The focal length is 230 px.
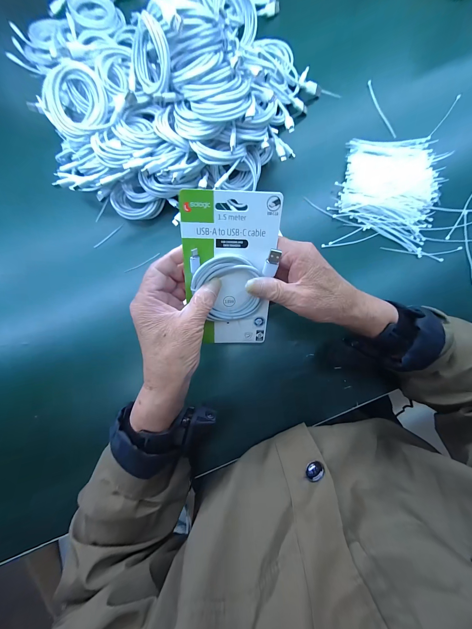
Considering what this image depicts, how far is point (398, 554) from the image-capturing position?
0.176m

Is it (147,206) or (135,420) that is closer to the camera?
(135,420)

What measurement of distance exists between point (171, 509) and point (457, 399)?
36.3 centimetres

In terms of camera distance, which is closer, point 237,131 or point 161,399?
point 161,399

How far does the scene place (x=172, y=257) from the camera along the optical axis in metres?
0.241

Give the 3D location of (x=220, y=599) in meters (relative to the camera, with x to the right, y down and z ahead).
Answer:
(-0.012, 0.219, 0.176)

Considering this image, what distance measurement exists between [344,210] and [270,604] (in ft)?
1.474

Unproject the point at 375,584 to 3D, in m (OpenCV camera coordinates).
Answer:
(0.096, 0.186, 0.158)

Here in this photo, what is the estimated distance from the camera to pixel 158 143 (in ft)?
1.075

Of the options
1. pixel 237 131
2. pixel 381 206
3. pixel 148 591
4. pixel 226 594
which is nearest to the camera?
pixel 226 594

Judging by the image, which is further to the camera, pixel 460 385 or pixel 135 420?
pixel 460 385

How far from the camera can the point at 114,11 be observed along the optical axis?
43.7 centimetres

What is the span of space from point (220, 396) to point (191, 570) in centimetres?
18.7

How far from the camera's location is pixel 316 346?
1.154 ft

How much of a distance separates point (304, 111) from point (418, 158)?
8.04 inches

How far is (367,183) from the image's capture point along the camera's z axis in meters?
0.362

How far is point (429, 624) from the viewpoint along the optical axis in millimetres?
130

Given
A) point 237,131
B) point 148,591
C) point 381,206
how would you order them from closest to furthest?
point 148,591 → point 237,131 → point 381,206

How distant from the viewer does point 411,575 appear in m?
0.158

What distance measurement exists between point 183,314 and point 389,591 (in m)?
0.254

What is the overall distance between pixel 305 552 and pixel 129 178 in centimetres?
50.4

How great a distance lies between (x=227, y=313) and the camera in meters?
0.277

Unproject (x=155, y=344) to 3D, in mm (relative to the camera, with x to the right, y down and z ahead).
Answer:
(-77, 29, 222)
